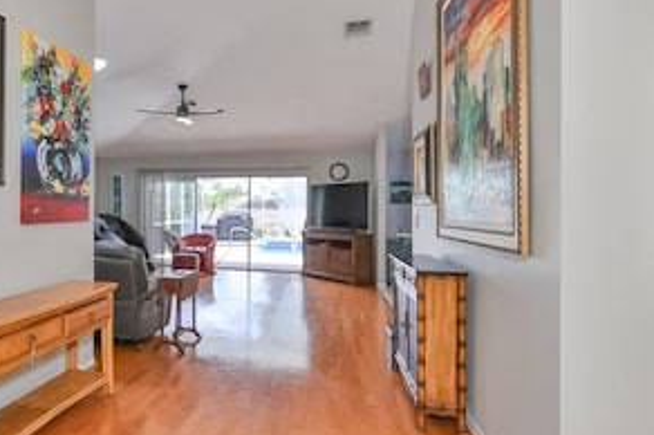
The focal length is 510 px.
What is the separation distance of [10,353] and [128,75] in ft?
13.0

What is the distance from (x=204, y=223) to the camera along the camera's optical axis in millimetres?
10355

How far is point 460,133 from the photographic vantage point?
9.92 feet

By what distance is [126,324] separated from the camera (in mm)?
4138

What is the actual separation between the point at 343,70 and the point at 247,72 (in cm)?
121

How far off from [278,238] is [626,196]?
8854 millimetres

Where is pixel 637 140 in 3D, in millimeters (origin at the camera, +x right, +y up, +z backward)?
(930, 254, -1927)

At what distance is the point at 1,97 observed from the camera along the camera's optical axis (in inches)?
89.1

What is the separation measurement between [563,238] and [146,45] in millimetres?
4033

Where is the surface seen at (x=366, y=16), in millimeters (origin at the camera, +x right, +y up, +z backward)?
(305, 2086, -5468)

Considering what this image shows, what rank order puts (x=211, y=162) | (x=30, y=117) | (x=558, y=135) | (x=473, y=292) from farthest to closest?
(x=211, y=162) > (x=473, y=292) > (x=30, y=117) > (x=558, y=135)

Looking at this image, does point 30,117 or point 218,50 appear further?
point 218,50

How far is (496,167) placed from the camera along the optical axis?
247 centimetres

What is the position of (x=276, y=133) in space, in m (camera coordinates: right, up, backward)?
(-0.97, 1.43, -8.59)

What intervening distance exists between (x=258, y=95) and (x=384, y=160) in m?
2.50

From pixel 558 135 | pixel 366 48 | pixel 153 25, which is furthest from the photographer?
pixel 366 48

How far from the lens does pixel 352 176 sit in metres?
9.71

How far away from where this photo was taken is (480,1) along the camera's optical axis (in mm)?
2613

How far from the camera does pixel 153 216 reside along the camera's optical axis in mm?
10002

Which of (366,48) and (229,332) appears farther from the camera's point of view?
(366,48)

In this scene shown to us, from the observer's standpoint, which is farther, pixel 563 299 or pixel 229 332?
pixel 229 332

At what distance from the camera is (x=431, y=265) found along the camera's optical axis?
3307 mm

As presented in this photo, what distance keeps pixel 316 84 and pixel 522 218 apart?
513 cm
